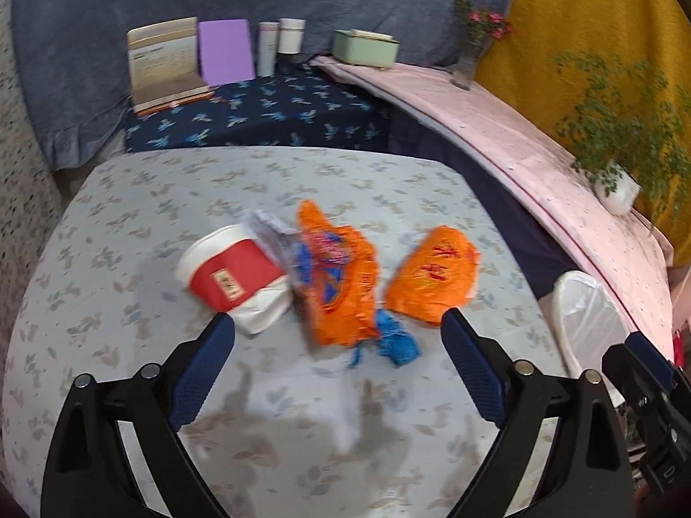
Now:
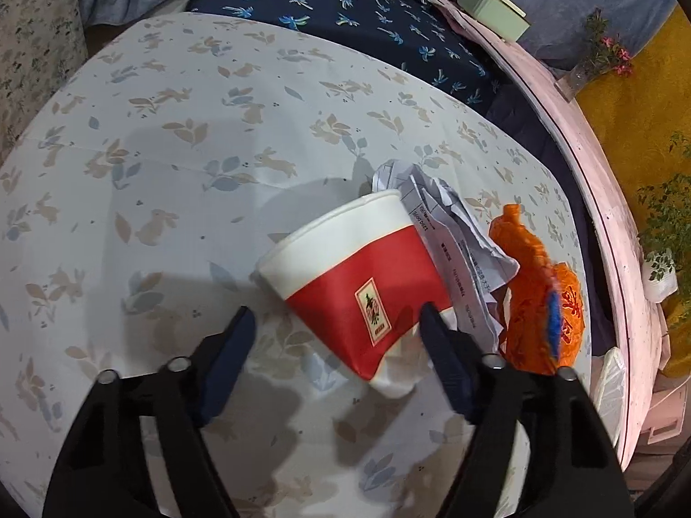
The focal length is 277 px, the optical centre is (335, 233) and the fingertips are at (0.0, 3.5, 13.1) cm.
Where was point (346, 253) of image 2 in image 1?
[207, 259]
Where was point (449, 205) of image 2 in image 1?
[265, 222]
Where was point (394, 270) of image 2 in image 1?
[237, 262]
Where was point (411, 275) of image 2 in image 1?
[248, 263]
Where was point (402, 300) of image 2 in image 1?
[246, 275]
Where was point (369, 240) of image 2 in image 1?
[219, 251]
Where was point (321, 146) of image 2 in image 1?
[213, 219]
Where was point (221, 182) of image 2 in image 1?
[162, 254]
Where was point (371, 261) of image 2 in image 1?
[222, 260]
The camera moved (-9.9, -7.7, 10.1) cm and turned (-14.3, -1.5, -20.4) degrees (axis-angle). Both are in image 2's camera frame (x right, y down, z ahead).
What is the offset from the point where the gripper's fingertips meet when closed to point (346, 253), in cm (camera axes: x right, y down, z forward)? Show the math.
Match in image 1: (207, 259)
Lens distortion: too large to triangulate
Depth ≈ 11.1 cm
Right of the camera = (x − centre x) × depth / focal length = (346 − 335) × 11.1 / 277 = 0.4 cm
Down from the camera = (y − centre y) × depth / focal length = (253 − 233) × 11.1 / 277 = 0.8 cm
From the fingertips = (right, down, depth) − fingertips = (0.4, 0.8, 11.1) − (0.0, 3.5, 13.1) = (0.4, -2.7, -2.0) cm
Between the fingers? no
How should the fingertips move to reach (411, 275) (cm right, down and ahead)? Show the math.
Match in image 1: (248, 263)
Lens distortion: small
Corrected for the turn = (248, 263) rotated by (14.3, 1.5, 20.4) degrees = (262, 164)
Shift in x = 262 − 411 = -149 px
Pixels from centre = 262 − 335 = -73 px
Depth = (focal length × move right − pixels from centre × move ahead) / shift = (277 × (-9.9) − (-73) × 10.1) / (-149) = (-2742.3 − (-737.3)) / (-149) = -2005 / (-149) = 13.5 cm
Right of the camera = (x − centre x) × depth / focal length = (411 − 335) × 13.5 / 277 = 3.7 cm
Down from the camera = (y − centre y) × depth / focal length = (275 − 233) × 13.5 / 277 = 2.0 cm
From the fingertips = (right, down, depth) − fingertips = (3.7, 2.0, 13.5) − (0.0, 3.5, 13.1) = (3.7, -1.5, 0.4) cm
Between the fingers? maybe
